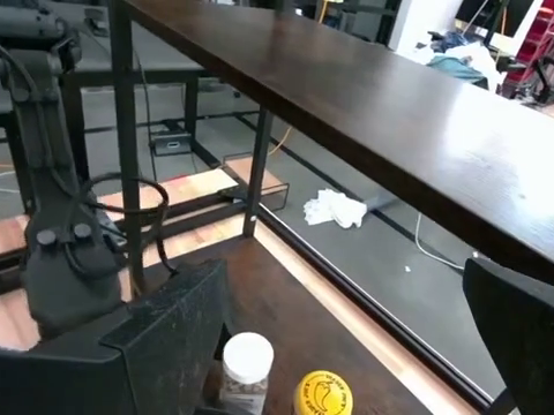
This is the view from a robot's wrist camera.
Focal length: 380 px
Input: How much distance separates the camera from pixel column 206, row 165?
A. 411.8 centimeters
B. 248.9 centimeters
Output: B
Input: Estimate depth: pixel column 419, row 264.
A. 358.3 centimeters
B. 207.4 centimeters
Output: B
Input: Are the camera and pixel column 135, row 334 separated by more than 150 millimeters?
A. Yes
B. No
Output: B
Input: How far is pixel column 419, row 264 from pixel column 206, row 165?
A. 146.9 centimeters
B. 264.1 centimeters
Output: A
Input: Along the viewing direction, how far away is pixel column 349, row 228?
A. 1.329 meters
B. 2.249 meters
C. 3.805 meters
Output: B
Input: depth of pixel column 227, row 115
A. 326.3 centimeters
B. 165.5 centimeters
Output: A
